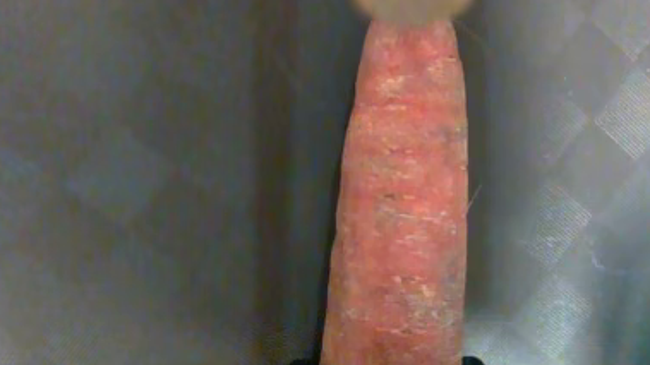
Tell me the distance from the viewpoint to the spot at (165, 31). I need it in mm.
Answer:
87mm
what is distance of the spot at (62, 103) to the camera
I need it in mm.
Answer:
87mm
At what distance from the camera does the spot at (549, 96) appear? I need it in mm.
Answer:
92mm
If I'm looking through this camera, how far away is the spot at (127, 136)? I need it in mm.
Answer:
88mm
